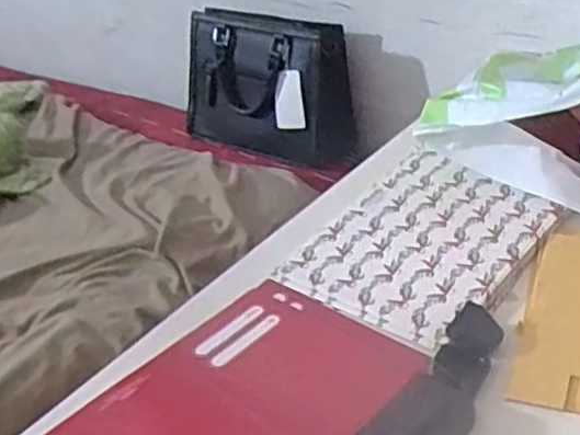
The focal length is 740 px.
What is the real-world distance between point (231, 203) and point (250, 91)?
0.244m

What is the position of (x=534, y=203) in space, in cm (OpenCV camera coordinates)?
(22.7, -1.3, 66.6)

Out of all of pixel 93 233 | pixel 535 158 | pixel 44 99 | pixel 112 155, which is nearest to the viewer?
pixel 535 158

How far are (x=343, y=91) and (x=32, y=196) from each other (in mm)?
461

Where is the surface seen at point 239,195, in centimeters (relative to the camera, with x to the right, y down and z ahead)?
(-6.3, -2.8, 95.8)

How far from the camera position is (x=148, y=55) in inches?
58.40

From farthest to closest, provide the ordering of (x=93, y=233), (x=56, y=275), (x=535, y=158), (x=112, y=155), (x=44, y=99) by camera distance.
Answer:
(x=44, y=99) → (x=112, y=155) → (x=93, y=233) → (x=56, y=275) → (x=535, y=158)

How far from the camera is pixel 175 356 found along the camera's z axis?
0.578m

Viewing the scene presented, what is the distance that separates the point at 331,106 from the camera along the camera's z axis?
3.543 ft

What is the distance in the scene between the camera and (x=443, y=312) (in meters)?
0.569

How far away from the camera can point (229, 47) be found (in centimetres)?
111.3

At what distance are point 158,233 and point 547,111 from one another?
18.82 inches

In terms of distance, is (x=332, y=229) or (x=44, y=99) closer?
(x=332, y=229)

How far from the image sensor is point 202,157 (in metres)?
1.082

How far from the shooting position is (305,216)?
0.713 m

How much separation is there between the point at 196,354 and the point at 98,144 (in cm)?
66.1

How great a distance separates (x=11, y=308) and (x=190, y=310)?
31.8 cm

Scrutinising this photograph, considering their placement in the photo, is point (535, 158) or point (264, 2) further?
point (264, 2)

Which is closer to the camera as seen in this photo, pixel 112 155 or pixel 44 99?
pixel 112 155

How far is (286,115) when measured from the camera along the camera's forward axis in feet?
3.586

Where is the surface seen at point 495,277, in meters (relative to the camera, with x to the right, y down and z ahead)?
(0.168, 0.050, 0.590)

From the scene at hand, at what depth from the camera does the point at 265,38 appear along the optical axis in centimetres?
107.7

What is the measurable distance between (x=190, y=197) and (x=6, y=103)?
477 mm
